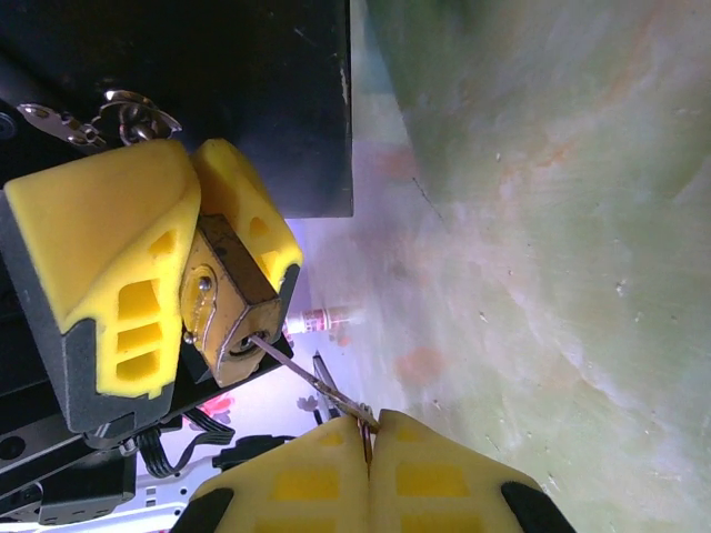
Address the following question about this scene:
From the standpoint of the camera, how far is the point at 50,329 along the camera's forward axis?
0.281 ft

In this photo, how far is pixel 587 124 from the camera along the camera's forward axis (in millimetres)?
96

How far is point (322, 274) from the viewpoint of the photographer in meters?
0.55

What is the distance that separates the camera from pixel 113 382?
0.322 ft

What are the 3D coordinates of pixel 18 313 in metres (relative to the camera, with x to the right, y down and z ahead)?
(-0.098, 0.013, 0.123)

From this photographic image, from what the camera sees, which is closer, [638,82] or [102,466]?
[638,82]

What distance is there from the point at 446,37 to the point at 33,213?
13.8 centimetres

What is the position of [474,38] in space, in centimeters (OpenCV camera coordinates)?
(3.7, -7.3, 13.6)

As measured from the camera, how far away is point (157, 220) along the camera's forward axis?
0.08 meters

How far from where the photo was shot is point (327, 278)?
0.52 m

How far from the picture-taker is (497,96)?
12.9 cm

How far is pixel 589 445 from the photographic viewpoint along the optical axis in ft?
0.35

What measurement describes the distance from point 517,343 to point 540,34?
87mm

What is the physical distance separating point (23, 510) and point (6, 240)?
199 millimetres

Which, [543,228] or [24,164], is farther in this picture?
[24,164]

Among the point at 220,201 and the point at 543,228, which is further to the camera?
the point at 543,228

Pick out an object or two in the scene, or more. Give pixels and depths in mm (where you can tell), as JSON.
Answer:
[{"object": "brass padlock", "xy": [230, 298], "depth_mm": 82}, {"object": "thin dark key", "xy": [306, 376]}]

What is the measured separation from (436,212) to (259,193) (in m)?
0.10
